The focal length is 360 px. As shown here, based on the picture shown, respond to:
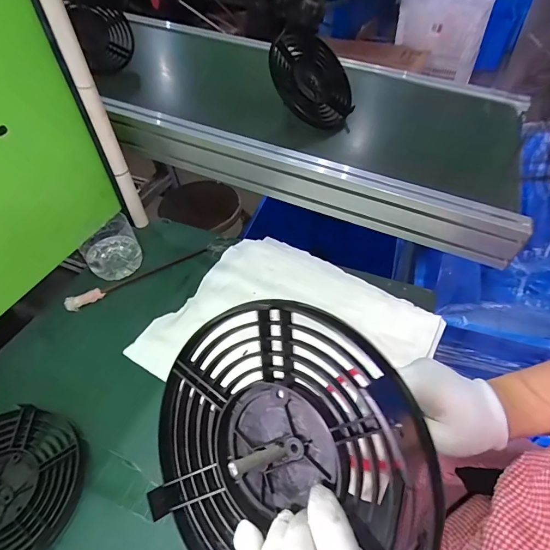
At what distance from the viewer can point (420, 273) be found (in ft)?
2.11

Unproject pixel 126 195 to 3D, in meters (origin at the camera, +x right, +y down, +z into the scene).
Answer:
(-0.276, -0.148, 0.677)

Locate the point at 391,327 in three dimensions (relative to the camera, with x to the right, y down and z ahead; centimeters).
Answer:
(17.7, 8.0, 54.6)

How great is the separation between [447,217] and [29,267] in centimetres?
75.4

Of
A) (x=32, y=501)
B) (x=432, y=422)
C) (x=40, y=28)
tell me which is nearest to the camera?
(x=432, y=422)

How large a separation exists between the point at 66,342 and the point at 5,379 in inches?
3.46

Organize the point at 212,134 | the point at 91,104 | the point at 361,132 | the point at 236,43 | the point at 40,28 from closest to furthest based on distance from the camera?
the point at 40,28, the point at 91,104, the point at 212,134, the point at 236,43, the point at 361,132

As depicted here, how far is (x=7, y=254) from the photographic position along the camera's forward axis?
2.217 ft

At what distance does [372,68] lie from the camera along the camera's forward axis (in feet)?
2.83

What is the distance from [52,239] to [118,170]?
0.19 m

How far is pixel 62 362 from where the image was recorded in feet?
1.76

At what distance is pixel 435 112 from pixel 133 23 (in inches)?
34.26

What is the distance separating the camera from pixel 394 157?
1.12 m

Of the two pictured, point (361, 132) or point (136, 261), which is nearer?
point (136, 261)

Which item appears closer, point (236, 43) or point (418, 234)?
point (418, 234)

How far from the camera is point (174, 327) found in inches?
22.12

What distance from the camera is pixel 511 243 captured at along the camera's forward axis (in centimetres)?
52.9

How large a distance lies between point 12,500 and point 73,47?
579 millimetres

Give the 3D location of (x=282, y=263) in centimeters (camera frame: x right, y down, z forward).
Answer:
(1.3, -2.0, 64.5)

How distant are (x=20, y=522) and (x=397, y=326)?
52.2cm

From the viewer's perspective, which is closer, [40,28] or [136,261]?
[40,28]

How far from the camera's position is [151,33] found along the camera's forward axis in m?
1.06

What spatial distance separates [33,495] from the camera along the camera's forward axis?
41.7 cm
